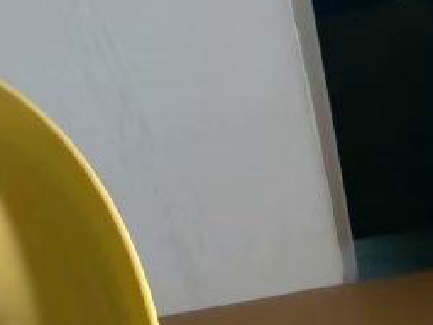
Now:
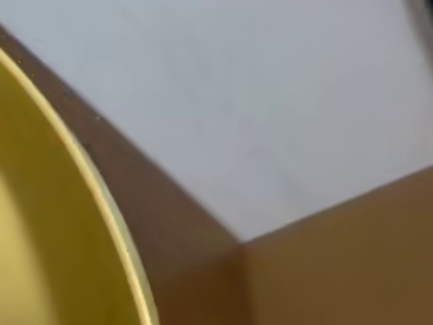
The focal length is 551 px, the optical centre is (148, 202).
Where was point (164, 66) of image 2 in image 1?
[112, 142]
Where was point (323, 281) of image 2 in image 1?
out of view
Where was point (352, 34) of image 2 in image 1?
[274, 160]
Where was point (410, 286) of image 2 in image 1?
out of view
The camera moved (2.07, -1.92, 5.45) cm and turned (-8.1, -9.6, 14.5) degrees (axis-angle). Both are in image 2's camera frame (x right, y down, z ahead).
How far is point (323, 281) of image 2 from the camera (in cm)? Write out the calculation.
Match in image 1: out of view, so can't triangulate
Depth ≈ 80.2 cm
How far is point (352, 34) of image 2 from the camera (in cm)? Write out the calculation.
Match in image 1: (274, 160)
Lens distortion: small
With the camera's turn undone = (274, 160) rotated by (8.1, 9.6, -14.5) degrees = (353, 31)
Parallax in y = 31 - 34 = -3 px, too small to triangulate
Depth ≈ 62.6 cm
